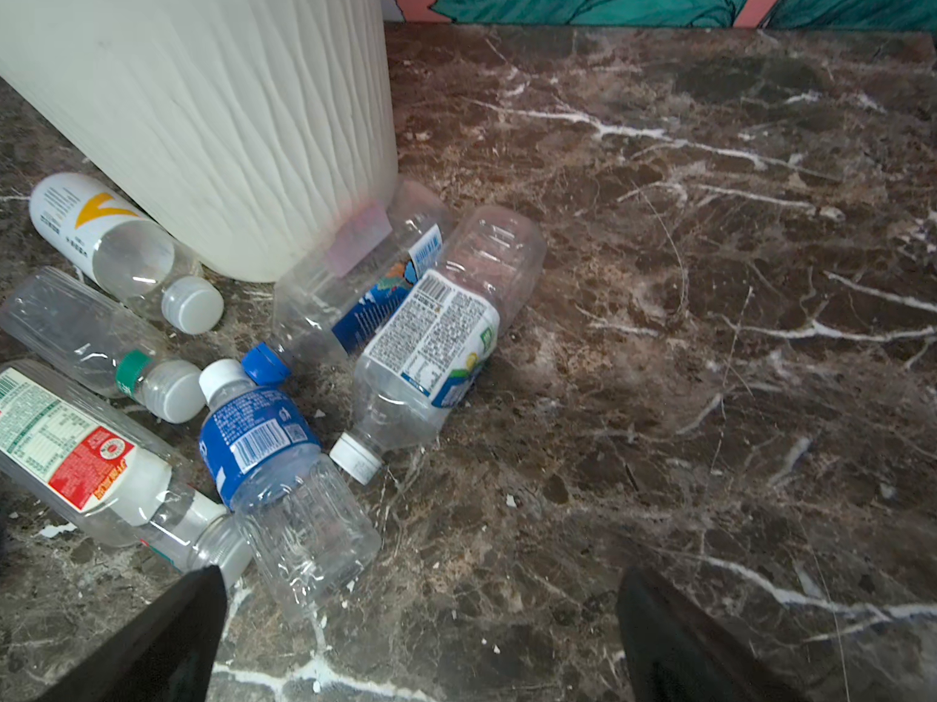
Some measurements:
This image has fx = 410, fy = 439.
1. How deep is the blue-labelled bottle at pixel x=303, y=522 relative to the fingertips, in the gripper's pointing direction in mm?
103
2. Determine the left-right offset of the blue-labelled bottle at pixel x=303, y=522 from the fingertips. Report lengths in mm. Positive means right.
-61
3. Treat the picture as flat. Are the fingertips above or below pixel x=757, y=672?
above
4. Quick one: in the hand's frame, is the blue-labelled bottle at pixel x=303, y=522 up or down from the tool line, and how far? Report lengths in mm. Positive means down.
89
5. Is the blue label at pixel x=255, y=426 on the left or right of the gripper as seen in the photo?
left
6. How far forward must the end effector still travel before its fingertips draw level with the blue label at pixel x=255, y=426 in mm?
141
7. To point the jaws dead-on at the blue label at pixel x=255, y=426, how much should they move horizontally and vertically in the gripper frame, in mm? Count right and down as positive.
-95, 56
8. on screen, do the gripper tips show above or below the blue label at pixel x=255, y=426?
below
